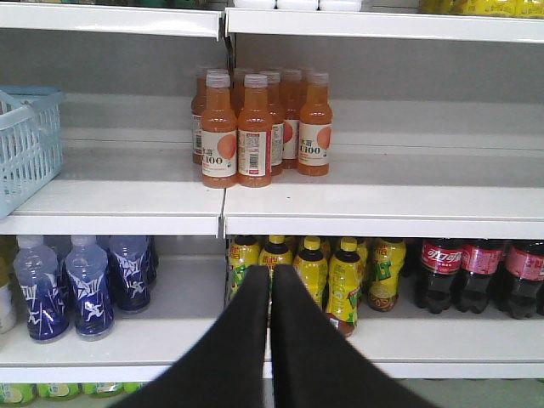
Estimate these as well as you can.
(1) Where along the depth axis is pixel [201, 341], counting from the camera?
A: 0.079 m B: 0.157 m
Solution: A: 0.079 m
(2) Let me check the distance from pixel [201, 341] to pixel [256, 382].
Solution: 0.018 m
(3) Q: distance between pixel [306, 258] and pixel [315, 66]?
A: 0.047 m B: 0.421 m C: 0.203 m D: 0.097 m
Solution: B: 0.421 m
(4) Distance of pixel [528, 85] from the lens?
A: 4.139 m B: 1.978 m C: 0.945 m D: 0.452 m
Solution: C: 0.945 m
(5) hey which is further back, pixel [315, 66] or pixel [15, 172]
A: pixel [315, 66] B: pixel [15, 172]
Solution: A: pixel [315, 66]
